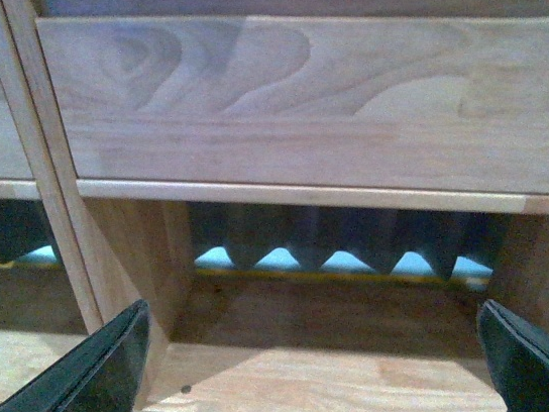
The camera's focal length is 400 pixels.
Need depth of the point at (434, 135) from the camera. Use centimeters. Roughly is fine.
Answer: 33 centimeters.
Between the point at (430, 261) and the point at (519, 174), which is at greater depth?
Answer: The point at (430, 261).
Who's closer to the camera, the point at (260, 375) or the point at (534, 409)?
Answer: The point at (534, 409).
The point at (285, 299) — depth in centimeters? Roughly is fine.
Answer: 75 centimeters.
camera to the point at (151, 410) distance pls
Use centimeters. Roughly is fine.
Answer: 55 centimeters.
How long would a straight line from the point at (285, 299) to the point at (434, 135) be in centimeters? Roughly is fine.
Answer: 49 centimeters.
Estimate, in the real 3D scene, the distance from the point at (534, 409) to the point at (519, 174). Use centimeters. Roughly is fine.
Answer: 31 centimeters.
